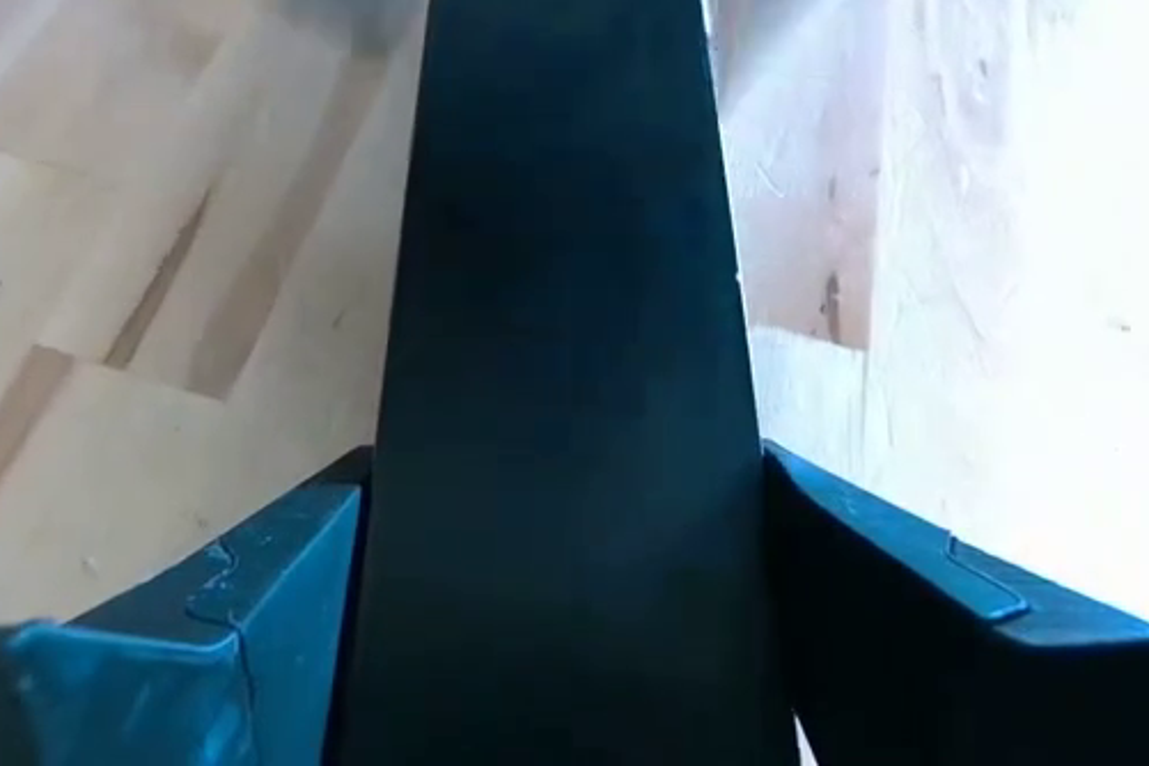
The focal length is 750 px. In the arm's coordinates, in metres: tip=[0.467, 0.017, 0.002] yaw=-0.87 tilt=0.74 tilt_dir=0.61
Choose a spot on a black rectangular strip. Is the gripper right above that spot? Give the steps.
Black rectangular strip: at (560, 615)
Going straight down, the gripper lands at: (568, 483)
Gap right in the image ~ -0.003 m
Gap up in the image ~ -0.019 m
Image right, in the arm's axes = (cos(yaw), sin(yaw)) = (cos(-0.87), sin(-0.87)) = (0.645, -0.764)
Image up, in the arm's axes = (-sin(yaw), cos(yaw)) = (0.764, 0.645)
Move = gap right * image right + gap up * image up = -0.003 * (0.645, -0.764) + (-0.019) * (0.764, 0.645) = (-0.016, -0.010) m
New position = tip + move = (0.467, 0.017) + (-0.016, -0.010) = (0.451, 0.007) m
Length of the move = sqrt((-0.016)**2 + (-0.010)**2) = 0.019 m
Lined up (within 0.02 m)? 0.019 < 0.02, so yes
